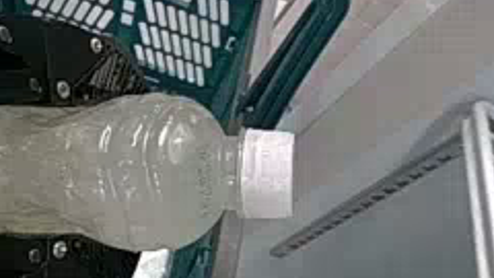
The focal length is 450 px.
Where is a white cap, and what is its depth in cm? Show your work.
Pixel: (268, 145)
Endpoints: (267, 132), (267, 217)
Size in pixels = 217 - 132 = 85 px
Real size: about 2.9 cm
Depth = focal length * real size / size in pixels = 450 * 2.9 / 85 = 15.4 cm
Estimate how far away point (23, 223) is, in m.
0.138
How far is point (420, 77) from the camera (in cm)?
26.7
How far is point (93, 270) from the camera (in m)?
0.150
